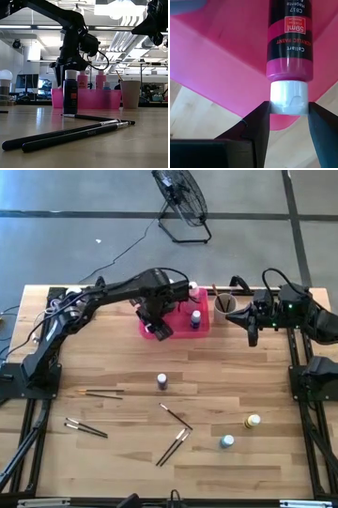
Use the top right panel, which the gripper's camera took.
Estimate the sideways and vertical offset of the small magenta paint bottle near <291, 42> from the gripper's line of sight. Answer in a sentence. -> The gripper is lined up with the small magenta paint bottle near <291, 42> once it moves 0.0 centimeters to the right and 4.8 centimeters up.
